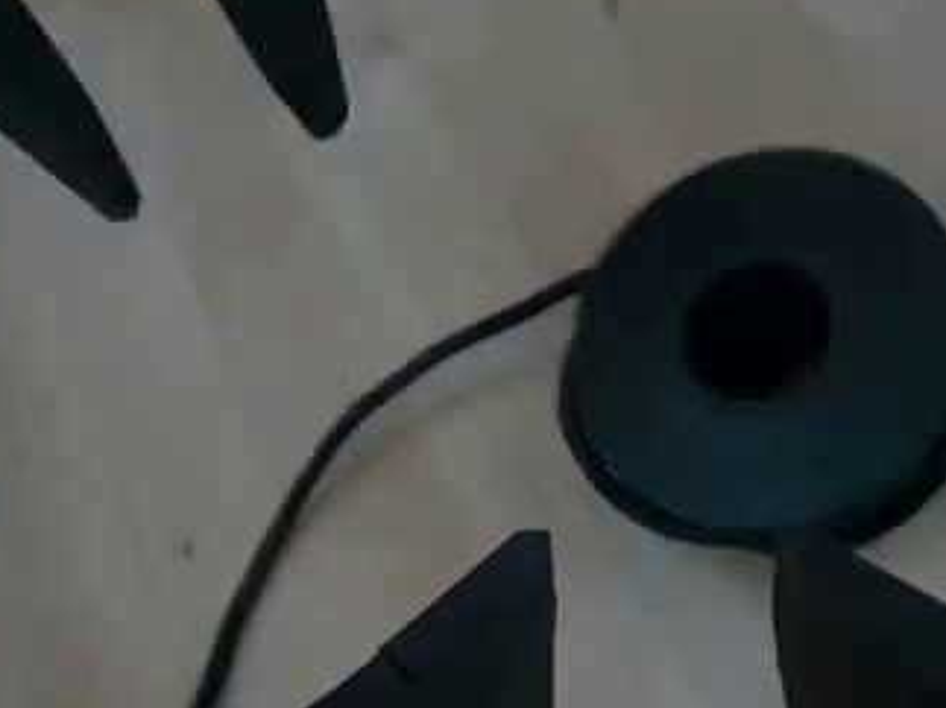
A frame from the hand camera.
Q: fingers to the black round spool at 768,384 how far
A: About 0.063 meters straight-line.
